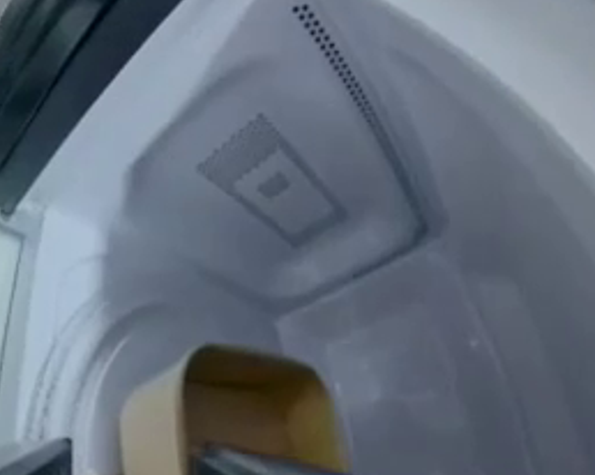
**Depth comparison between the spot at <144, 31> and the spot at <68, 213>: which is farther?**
As for the spot at <144, 31> and the spot at <68, 213>, the farther away is the spot at <68, 213>.

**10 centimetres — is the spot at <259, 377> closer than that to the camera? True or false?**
false

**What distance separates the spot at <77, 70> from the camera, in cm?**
The spot at <77, 70> appears at a camera distance of 13.1 centimetres.

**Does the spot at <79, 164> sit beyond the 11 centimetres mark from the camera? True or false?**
true

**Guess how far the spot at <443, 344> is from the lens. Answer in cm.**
From the lens, the spot at <443, 344> is about 30.3 centimetres away.

